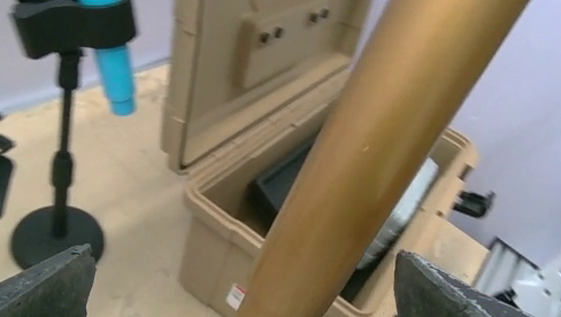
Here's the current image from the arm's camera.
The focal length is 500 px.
Query: How far is the surface at 432,61 from where the picture was taken? Roughly is fine.
Result: About 5 in from the camera.
Query: Is distance camera to the surface at 428,114 smaller than 2 in? Reply YES or NO.
Result: NO
Query: Judge whether the surface at 236,257 lies more than 10 in away from the camera. Reply YES or NO.
Result: YES
Query: Are the camera and the surface at 132,137 separated by more than 17 in? Reply YES or NO.
Result: YES
Query: Let me know the depth of the surface at 261,208. Roughly is fine.
Result: Estimated at 25 in.
Query: Check whether the surface at 55,285 lies at a greater depth than the surface at 331,287. Reply YES or NO.
Result: NO
Query: How long would a straight line from the surface at 331,287 to the surface at 236,257 be? Roughly is fine.
Result: 15 in
